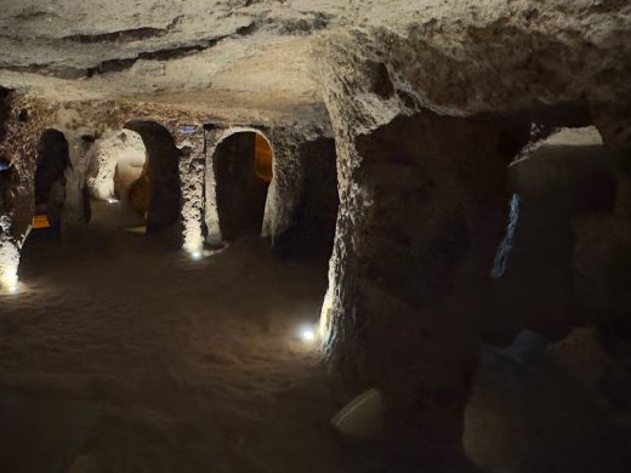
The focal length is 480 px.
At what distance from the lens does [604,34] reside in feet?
6.58

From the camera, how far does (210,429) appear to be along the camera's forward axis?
116 inches

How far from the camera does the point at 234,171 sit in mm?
8454

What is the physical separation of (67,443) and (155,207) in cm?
627

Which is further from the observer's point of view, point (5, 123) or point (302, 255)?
point (302, 255)

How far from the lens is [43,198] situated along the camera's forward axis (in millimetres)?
7666

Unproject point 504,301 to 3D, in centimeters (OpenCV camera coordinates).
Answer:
(175, 61, 532)

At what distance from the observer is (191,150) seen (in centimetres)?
755

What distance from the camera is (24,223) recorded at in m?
5.25

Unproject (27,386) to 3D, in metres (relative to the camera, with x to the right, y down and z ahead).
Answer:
(-1.90, 1.00, 2.90)

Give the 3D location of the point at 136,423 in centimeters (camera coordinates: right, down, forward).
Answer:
(-108, 113, 279)

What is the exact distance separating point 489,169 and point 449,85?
1.81ft

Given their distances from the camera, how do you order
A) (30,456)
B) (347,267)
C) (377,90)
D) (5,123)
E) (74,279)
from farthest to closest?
(74,279) → (5,123) → (347,267) → (377,90) → (30,456)

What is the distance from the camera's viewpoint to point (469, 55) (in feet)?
8.23

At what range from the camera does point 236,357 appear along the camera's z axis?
4003 mm

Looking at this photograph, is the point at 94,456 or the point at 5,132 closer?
the point at 94,456

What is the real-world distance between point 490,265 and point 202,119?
5.40 m

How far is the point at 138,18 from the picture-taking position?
226 centimetres

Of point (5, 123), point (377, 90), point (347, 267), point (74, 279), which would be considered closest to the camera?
point (377, 90)

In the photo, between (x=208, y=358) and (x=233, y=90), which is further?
(x=233, y=90)

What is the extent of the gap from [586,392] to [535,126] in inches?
53.8

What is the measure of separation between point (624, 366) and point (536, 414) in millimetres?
1357

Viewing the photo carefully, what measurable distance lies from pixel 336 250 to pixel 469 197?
127 centimetres
